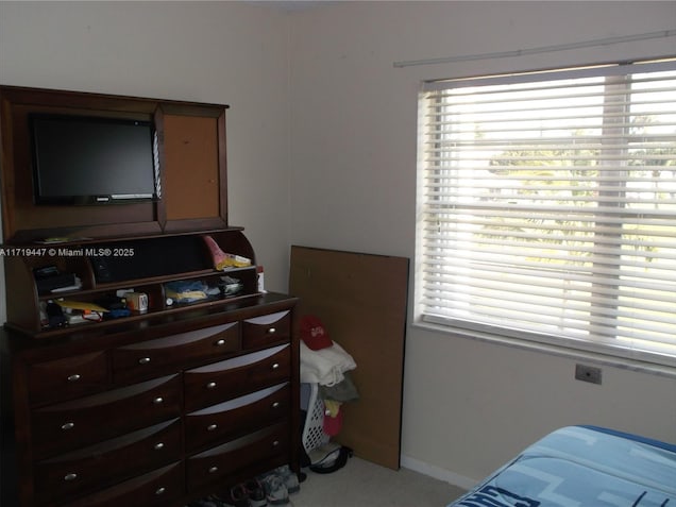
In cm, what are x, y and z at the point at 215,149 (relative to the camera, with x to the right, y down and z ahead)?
(-61, -51, 302)

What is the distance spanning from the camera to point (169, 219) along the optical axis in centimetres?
286

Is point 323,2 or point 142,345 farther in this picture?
point 323,2

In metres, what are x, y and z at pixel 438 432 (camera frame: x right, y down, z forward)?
(0.53, 0.94, 3.21)

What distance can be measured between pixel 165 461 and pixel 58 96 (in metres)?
1.54

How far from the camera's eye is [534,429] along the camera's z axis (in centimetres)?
288

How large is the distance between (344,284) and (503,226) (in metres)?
0.95

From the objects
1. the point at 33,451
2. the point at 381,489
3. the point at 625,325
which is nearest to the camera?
the point at 33,451

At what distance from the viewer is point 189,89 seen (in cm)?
312

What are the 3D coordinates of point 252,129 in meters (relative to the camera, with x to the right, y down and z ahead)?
(-0.48, -0.70, 3.46)

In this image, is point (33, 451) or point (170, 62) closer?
point (33, 451)

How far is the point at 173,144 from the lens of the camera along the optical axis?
285 cm

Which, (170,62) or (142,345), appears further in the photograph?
(170,62)

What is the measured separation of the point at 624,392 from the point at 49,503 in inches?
90.9

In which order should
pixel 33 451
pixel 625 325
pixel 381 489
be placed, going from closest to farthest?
pixel 33 451, pixel 625 325, pixel 381 489

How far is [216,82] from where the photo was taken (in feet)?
10.6

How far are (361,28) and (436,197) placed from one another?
100cm

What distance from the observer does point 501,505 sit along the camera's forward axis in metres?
1.69

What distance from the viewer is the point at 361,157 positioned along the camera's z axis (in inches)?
133

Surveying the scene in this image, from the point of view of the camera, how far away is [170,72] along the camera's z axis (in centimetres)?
303

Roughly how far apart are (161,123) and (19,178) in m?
0.65

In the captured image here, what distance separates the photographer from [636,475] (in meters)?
1.82

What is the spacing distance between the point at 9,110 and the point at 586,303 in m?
2.53
